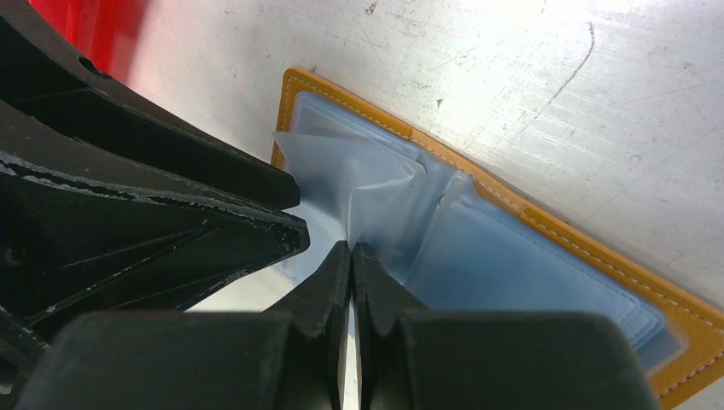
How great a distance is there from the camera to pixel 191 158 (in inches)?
5.12

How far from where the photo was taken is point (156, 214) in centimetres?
10.1

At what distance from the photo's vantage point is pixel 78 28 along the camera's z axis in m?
0.196

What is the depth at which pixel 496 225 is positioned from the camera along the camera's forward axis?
0.110 metres

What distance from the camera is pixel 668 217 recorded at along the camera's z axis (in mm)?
90

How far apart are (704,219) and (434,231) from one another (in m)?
0.067

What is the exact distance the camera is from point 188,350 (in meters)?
0.031

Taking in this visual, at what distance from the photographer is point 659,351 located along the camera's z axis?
0.307 ft

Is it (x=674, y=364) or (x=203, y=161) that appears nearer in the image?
(x=674, y=364)

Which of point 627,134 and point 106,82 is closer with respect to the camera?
point 627,134

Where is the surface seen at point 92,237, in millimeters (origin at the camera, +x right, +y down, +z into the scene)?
(-71, 9, 98)

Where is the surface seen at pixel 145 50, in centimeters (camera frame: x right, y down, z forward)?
(-12.7, -9.2, 21.9)

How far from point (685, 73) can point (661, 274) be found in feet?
0.162

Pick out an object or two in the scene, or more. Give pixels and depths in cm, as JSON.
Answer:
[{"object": "tan card holder", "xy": [580, 248], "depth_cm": 10.1}, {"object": "long red tray", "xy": [102, 26], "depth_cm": 21.2}]

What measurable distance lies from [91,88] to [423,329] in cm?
12.3

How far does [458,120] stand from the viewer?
115mm

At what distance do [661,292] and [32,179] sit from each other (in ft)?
0.499
